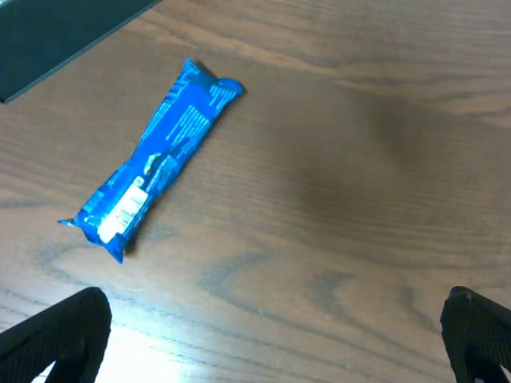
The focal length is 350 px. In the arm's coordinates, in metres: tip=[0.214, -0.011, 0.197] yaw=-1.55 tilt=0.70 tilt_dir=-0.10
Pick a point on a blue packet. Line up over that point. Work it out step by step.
Blue packet: pixel (110, 215)
Going straight down, the gripper lands at: (247, 292)
Error right in the image ≈ -0.108 m
Error up in the image ≈ 0.057 m
Image right, in the arm's axes = (cos(yaw), sin(yaw)) = (cos(-1.55), sin(-1.55)) = (0.021, -1.000)
Image up, in the arm's axes = (-sin(yaw), cos(yaw)) = (1.000, 0.021)
Move = error right × image right + error up × image up = -0.108 × (0.021, -1.000) + 0.057 × (1.000, 0.021) = (0.055, 0.109) m
Goal = tip + move = (0.214, -0.011) + (0.055, 0.109) = (0.269, 0.098) m
Distance to move = √(0.055² + 0.109²) = 0.122 m
Lined up to begin with (within 0.02 m)? 0.122 ≥ 0.02, so no
